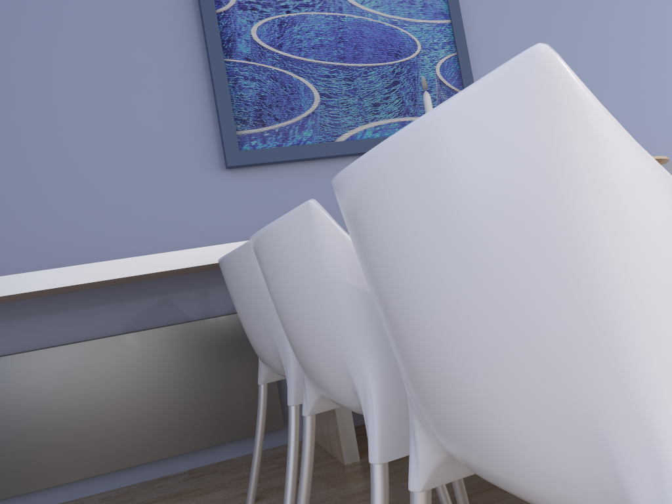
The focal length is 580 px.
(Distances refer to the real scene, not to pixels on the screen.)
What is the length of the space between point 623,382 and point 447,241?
16 centimetres

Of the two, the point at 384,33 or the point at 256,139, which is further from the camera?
the point at 384,33

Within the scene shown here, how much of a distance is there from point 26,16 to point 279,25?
102 centimetres

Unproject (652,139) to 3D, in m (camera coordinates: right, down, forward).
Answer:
(1.76, -0.63, 3.24)

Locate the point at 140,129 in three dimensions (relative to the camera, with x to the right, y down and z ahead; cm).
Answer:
(-81, -51, 241)

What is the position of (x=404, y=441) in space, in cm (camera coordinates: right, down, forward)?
(11, 30, 92)

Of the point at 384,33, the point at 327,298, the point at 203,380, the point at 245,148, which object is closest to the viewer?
the point at 327,298

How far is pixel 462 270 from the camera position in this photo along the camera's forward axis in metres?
0.47

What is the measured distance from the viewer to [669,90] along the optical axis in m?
3.31

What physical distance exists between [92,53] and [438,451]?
2250 millimetres

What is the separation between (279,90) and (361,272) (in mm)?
1782

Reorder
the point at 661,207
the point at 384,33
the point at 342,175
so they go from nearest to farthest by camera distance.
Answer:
the point at 661,207 → the point at 342,175 → the point at 384,33

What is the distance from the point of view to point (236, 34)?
250 cm

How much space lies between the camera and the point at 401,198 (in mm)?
503

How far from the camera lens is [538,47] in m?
0.38

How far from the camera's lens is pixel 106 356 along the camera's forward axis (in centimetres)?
221

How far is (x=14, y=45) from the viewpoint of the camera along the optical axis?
2.29m

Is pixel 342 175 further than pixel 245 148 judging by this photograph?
No

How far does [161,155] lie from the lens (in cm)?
242

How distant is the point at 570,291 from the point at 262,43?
7.77 ft

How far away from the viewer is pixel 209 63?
247cm

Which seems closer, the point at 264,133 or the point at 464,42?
the point at 264,133

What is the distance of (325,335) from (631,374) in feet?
2.07
